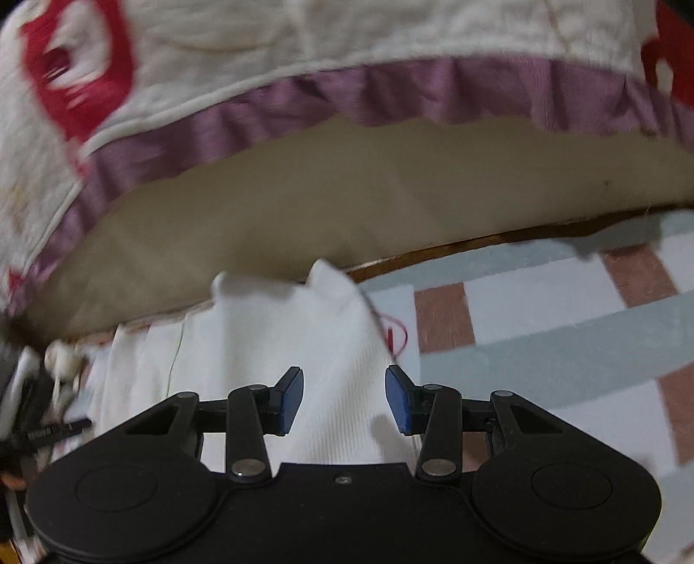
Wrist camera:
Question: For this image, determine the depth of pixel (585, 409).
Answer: 0.152 m

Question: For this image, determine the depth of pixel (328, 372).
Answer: 0.241 m

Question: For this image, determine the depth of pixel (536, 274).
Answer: 0.227 m

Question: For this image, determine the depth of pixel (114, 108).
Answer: 0.169 m

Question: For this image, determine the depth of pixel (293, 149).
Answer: 0.242 m

